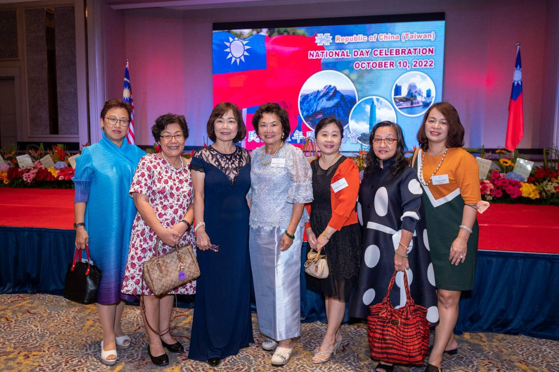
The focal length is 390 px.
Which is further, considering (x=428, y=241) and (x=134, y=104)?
(x=134, y=104)

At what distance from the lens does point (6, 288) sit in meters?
3.40

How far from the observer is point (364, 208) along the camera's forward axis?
2.17m

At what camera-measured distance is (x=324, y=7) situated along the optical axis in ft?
22.4

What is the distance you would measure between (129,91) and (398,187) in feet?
21.0

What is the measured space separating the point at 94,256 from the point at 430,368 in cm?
195

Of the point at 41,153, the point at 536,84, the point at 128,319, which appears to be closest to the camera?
the point at 128,319

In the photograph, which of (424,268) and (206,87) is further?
(206,87)

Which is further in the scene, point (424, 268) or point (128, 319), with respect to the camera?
point (128, 319)

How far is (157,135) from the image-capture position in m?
2.17

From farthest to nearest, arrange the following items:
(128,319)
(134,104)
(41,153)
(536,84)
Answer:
1. (134,104)
2. (536,84)
3. (41,153)
4. (128,319)

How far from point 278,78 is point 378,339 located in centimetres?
570

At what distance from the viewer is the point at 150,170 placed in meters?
2.10

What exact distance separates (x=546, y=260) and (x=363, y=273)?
1284mm

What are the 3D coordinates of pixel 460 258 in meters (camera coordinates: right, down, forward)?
(0.92, 0.37, 1.99)

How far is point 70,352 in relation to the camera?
7.91 ft

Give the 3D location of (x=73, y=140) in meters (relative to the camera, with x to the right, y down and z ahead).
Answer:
(-3.80, -0.84, 7.26)

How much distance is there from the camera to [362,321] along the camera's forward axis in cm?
281

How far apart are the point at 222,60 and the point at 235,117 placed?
547 cm

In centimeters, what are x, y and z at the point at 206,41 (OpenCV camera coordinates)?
(-138, -273, 740)

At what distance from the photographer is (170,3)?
6699 mm

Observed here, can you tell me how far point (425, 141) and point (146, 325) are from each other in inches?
73.7

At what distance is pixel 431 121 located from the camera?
2.04m
